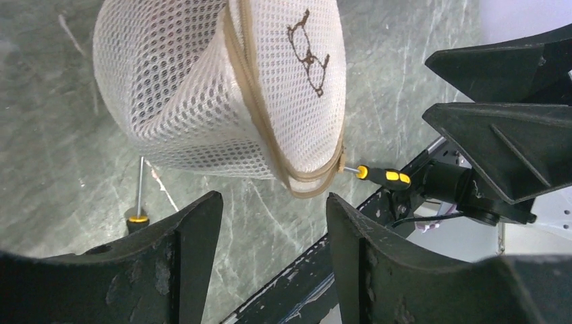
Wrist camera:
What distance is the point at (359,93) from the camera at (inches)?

14.9

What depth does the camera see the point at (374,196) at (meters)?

0.436

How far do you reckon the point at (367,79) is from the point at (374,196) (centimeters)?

16.9

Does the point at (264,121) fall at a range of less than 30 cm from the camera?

Yes.

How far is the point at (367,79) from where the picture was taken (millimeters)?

382

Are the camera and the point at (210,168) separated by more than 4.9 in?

Yes.

